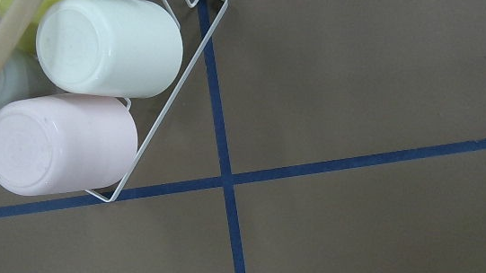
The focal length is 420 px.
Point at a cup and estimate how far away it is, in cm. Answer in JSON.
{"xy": [103, 47], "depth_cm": 24.9}
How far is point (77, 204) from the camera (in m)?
0.401
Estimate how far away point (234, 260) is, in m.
0.389
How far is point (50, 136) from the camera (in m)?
0.242
